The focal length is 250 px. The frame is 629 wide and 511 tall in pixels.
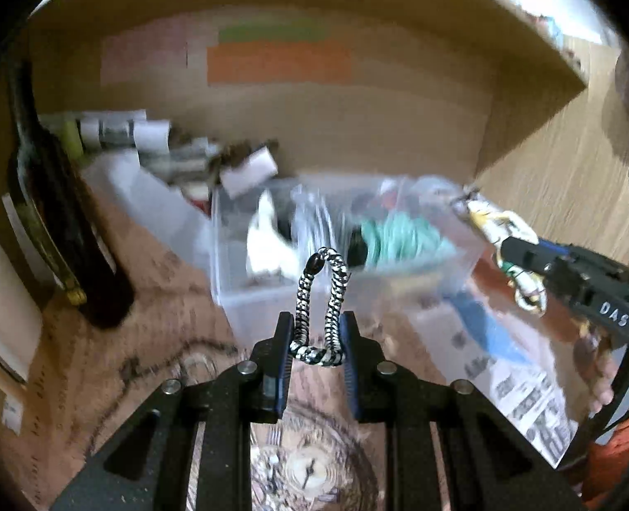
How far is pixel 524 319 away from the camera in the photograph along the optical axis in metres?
0.23

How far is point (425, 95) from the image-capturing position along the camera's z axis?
0.34 metres

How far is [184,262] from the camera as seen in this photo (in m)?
0.21

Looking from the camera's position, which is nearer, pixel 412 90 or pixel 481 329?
pixel 481 329

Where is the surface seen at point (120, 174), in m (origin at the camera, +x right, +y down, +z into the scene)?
(-0.197, -0.082, 0.191)

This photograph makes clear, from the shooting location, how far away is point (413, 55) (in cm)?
28.9

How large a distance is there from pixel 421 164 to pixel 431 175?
1.49 inches

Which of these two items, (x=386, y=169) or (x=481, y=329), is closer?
(x=481, y=329)

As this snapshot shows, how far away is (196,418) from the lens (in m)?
0.06

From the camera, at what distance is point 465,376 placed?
0.18m

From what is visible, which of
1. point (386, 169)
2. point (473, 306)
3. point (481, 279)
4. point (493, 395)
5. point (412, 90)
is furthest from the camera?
point (386, 169)

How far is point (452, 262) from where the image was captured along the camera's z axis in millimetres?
219

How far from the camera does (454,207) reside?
0.48m

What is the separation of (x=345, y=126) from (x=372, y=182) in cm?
11.0

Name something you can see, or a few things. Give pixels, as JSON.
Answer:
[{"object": "black-and-white braided hair tie", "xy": [320, 306]}, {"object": "wooden side wall", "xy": [565, 162]}, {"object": "dark bottle", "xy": [57, 220]}, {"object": "clear plastic bin", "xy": [252, 303]}]

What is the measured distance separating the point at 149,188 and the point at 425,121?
435mm

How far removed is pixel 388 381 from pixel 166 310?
0.23 m

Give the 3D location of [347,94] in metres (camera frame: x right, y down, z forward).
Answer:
(0.049, -0.245, 0.326)
